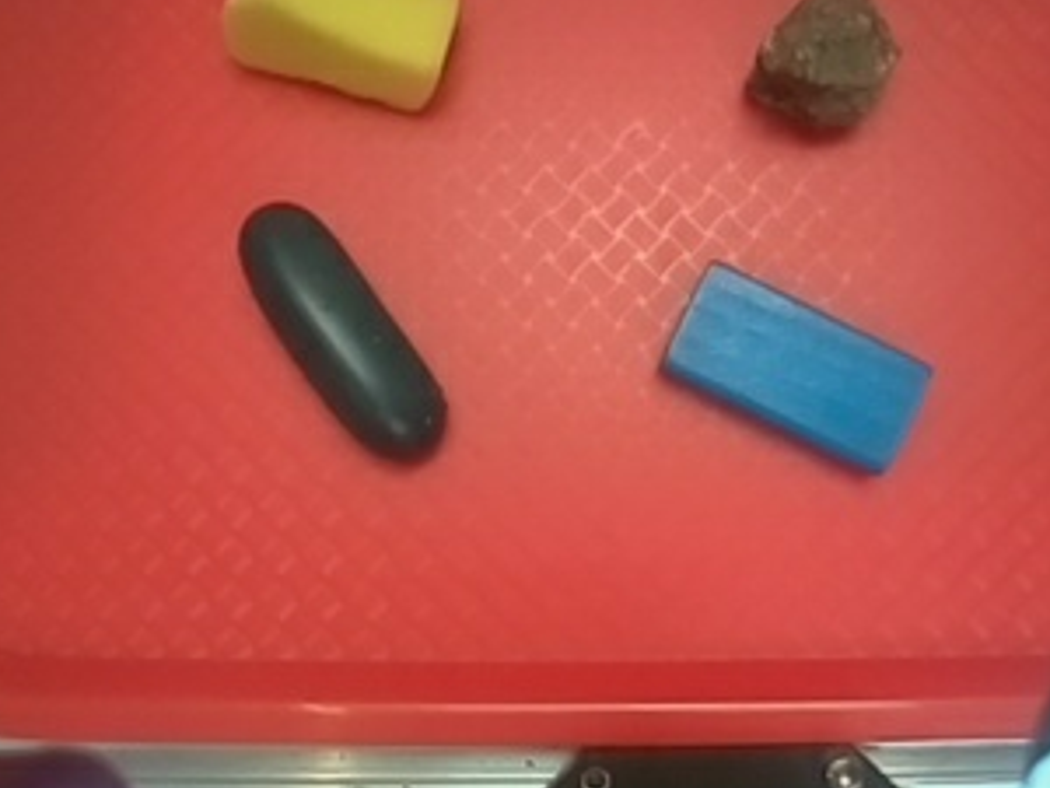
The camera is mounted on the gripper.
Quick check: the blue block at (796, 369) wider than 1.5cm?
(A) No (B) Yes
B
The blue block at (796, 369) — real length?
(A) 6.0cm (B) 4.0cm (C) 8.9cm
A
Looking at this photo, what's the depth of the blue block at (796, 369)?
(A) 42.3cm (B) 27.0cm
B
